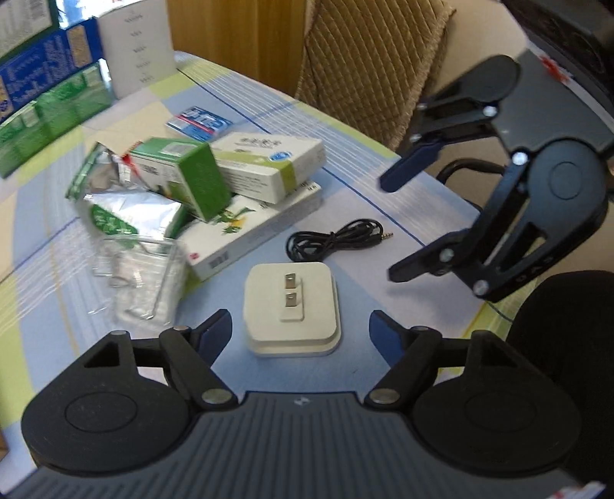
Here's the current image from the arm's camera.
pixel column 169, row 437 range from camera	43 millimeters
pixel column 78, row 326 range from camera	178 millimeters
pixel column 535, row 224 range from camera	91 millimeters
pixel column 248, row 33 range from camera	659 millimeters
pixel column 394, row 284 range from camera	215 millimeters
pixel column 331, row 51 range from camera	694 millimeters
